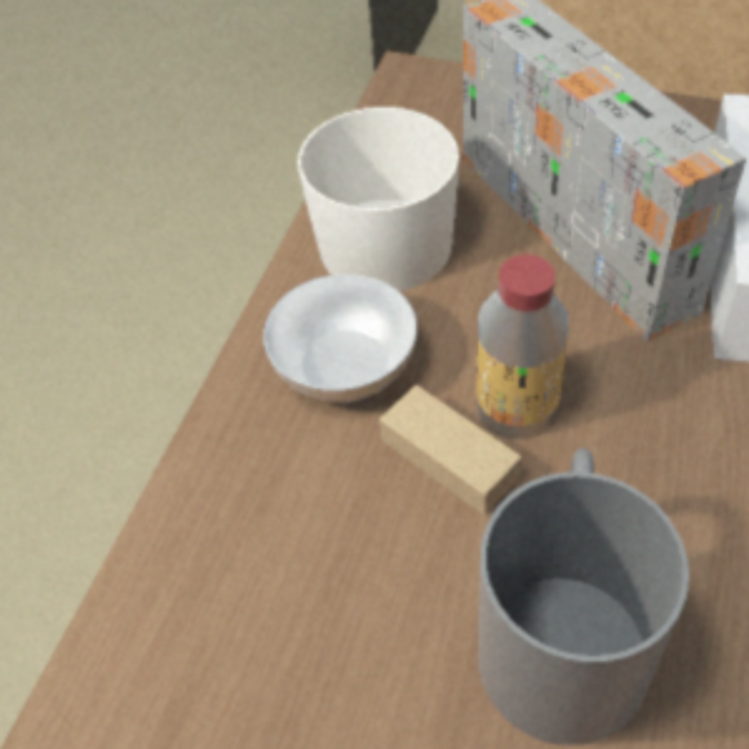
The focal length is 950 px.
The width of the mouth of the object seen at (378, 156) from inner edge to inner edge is 10.3 cm.
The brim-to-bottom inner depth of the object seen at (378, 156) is 7.9 cm.
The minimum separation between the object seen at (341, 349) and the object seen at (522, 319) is 4.2 cm.
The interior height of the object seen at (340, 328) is 3.3 cm.
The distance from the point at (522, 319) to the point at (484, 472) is 9.2 cm.
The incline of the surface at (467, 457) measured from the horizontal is 0°.
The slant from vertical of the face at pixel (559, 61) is 90°.
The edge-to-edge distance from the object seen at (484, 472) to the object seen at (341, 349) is 1.2 cm.
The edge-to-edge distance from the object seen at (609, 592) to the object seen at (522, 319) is 5.9 cm.
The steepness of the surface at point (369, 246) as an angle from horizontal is 86°.
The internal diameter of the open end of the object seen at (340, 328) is 9.2 cm.
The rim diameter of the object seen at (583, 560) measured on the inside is 8.4 cm.
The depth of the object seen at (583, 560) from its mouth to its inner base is 10.4 cm.
